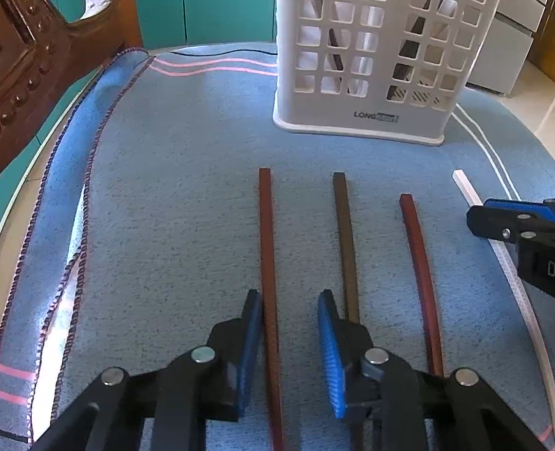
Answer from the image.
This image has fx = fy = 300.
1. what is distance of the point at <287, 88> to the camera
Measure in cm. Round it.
18
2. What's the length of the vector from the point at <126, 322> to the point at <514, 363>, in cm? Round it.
19
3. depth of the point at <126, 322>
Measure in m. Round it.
0.11
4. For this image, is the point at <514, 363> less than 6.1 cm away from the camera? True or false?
False.
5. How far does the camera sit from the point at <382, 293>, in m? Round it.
0.13
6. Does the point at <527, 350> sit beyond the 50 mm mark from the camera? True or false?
True.
